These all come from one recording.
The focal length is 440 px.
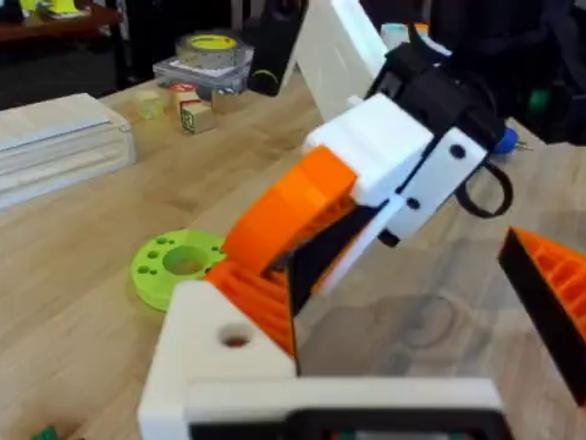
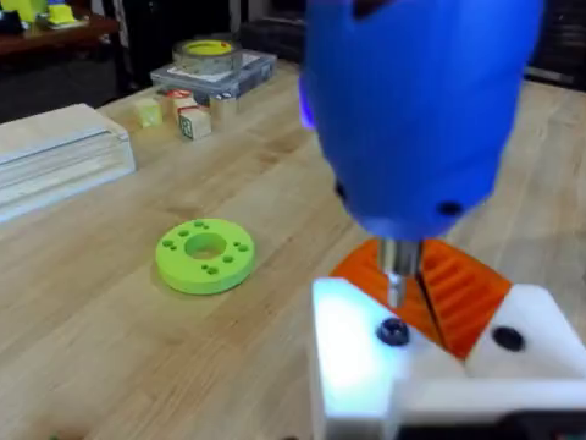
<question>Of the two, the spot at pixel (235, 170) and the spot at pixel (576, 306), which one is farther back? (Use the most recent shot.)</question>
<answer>The spot at pixel (235, 170).</answer>
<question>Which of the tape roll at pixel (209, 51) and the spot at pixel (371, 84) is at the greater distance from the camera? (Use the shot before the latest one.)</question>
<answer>The tape roll at pixel (209, 51).</answer>
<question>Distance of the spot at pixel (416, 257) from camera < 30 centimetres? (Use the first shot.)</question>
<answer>No.</answer>
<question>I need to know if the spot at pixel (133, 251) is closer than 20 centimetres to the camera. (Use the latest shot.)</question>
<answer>No.</answer>
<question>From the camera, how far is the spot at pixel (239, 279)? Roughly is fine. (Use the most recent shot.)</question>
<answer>Approx. 39 centimetres.</answer>
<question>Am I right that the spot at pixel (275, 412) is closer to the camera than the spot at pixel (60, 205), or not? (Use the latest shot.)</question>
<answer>Yes.</answer>
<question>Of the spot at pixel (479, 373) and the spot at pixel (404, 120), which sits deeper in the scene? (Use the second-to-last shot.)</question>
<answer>The spot at pixel (479, 373).</answer>
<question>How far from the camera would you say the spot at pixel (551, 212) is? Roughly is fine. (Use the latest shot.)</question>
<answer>Approx. 50 centimetres.</answer>
